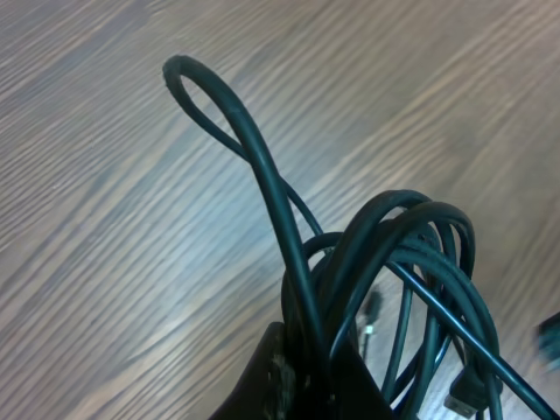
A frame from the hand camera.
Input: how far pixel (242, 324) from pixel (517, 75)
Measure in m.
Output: 0.339 m.
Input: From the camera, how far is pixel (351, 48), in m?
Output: 0.337 m.
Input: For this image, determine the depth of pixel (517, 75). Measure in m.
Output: 0.342 m.
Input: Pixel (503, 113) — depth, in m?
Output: 0.334 m.
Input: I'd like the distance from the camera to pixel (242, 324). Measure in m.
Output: 0.292 m.
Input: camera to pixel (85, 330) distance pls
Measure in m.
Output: 0.287 m.
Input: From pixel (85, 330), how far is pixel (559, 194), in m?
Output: 0.411 m.
